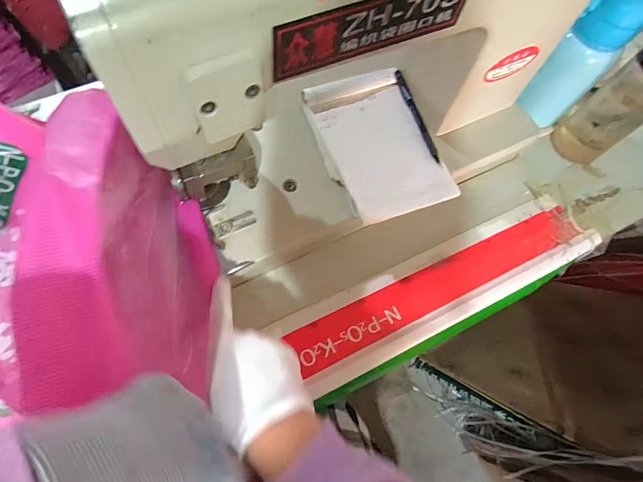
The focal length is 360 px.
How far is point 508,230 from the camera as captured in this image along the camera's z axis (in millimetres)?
491

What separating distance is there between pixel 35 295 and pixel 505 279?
480 mm

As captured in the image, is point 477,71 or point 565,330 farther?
point 565,330

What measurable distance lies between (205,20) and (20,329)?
0.228m

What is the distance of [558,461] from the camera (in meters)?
0.673

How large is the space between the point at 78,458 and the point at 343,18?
0.945 feet

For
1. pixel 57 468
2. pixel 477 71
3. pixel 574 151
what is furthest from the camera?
pixel 574 151

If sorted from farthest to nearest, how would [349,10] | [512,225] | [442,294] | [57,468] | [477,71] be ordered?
[512,225] > [442,294] > [477,71] > [349,10] > [57,468]

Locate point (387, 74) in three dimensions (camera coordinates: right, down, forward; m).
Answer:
(0.084, -0.219, 0.483)

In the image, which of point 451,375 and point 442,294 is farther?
point 451,375

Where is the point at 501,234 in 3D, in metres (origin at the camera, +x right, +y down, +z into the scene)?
(0.226, -0.008, 0.484)

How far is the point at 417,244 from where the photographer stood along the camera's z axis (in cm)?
46.4

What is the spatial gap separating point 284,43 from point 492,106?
324 mm

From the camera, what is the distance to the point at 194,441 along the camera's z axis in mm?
188

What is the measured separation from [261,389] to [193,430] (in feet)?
0.257

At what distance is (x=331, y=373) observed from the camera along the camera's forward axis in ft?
1.313

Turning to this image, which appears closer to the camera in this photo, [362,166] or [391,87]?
[362,166]

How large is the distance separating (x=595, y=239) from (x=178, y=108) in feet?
1.694

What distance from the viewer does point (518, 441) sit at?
2.760ft

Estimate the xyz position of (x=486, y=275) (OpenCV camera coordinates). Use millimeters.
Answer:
(199, 42, 463)

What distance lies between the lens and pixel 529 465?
76.1 centimetres

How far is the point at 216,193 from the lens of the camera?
0.414 meters

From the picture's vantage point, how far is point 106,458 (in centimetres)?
13.9
